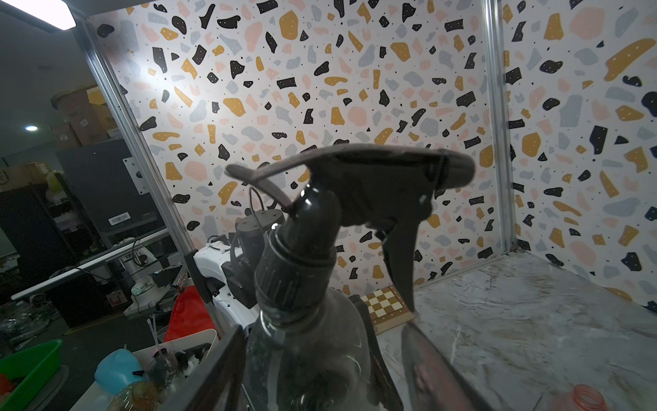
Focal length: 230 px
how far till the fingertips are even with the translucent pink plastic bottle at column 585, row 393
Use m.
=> 0.10 m
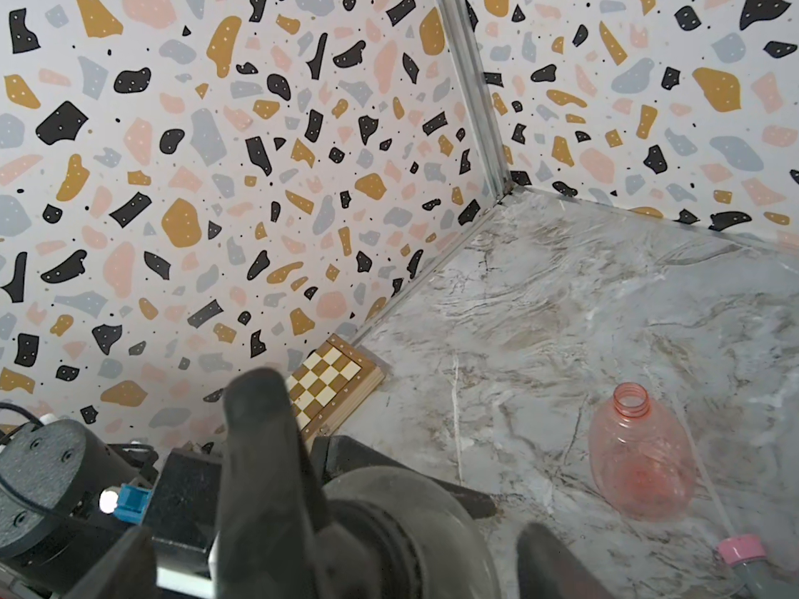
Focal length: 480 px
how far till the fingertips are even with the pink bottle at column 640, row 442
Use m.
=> 0.25 m
